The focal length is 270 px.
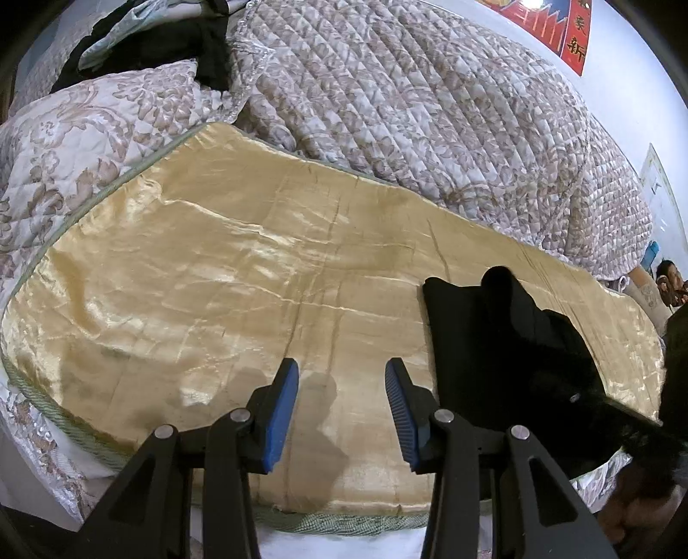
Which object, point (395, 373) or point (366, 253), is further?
point (366, 253)

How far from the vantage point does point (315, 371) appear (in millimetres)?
160

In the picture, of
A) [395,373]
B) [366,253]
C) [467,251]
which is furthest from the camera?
[467,251]

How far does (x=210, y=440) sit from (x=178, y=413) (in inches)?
2.81

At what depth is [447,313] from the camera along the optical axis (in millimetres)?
225

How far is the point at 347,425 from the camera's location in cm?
13.9

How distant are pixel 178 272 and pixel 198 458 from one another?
0.157m

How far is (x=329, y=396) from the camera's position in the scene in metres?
0.150

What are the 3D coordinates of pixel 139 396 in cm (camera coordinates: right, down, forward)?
(-11.0, 5.6, 10.7)

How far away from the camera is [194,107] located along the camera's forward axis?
29.2 centimetres

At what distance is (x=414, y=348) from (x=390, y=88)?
0.474 metres

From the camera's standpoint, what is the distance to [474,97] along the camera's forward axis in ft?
1.194

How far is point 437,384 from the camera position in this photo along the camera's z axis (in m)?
0.177

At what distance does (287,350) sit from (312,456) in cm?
7.0

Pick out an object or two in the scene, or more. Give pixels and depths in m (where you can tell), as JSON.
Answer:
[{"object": "person", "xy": [669, 280]}, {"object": "quilted floral bedspread", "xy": [409, 108], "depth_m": 0.404}, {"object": "bare satin cloth", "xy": [194, 280], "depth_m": 0.179}, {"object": "pants", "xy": [495, 344], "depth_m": 0.206}]

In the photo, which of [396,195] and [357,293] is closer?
[357,293]

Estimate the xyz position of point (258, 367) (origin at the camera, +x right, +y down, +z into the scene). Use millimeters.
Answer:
(-49, 43, 149)

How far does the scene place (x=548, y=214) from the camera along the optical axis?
48.5cm
